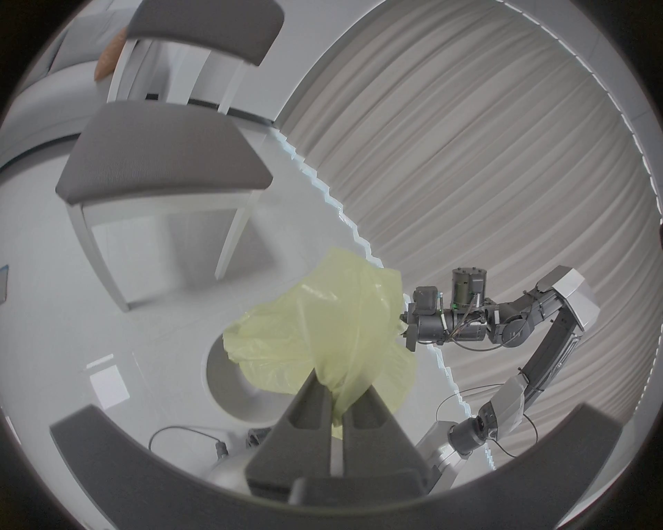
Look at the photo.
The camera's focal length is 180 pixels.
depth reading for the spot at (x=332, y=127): 1.32 meters
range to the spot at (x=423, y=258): 1.24 meters
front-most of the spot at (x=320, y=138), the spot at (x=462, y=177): the spot at (x=462, y=177)
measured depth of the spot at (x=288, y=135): 1.62 meters
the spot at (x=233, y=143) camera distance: 0.31 meters
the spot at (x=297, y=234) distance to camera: 1.00 meters
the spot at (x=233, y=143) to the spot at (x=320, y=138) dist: 1.50 meters
